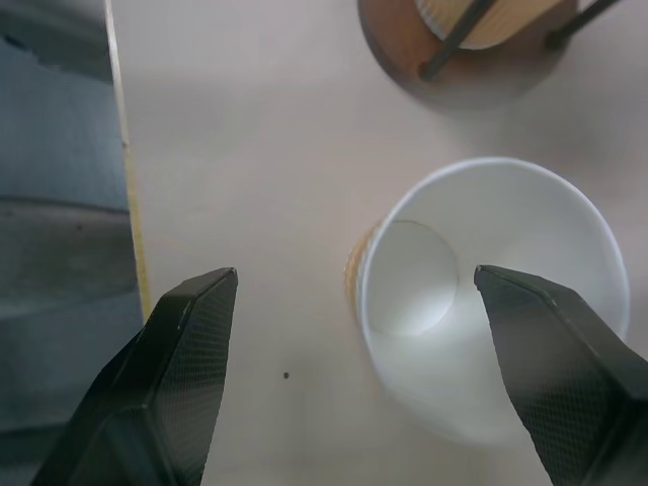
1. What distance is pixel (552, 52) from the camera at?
20.1 cm
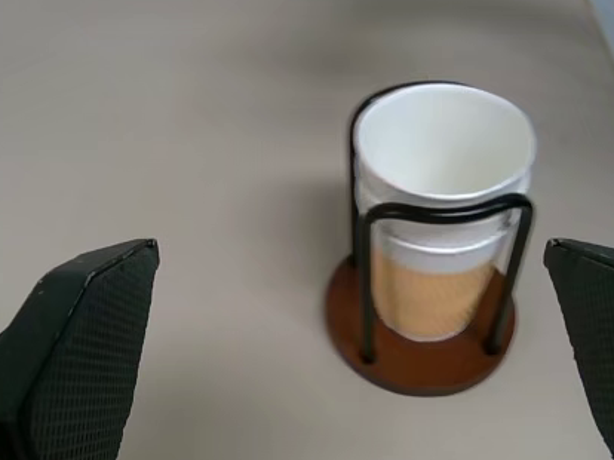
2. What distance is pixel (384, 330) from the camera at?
31.4 cm
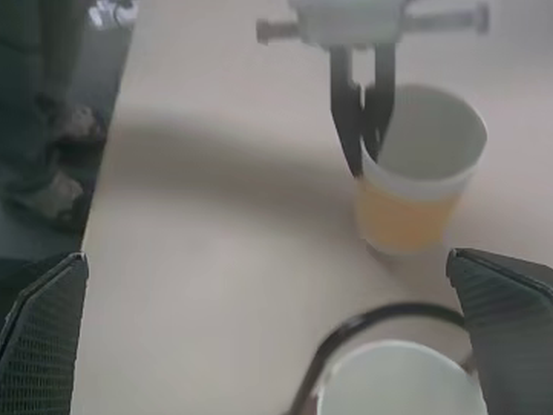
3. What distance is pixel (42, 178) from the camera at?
128.4 cm
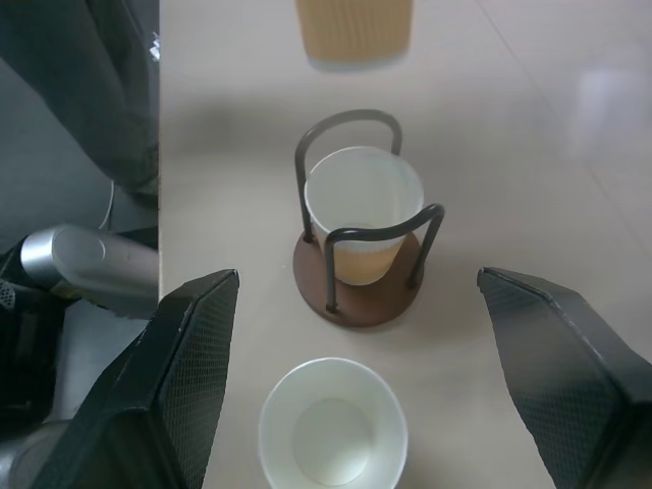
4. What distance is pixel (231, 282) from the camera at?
9.7 cm
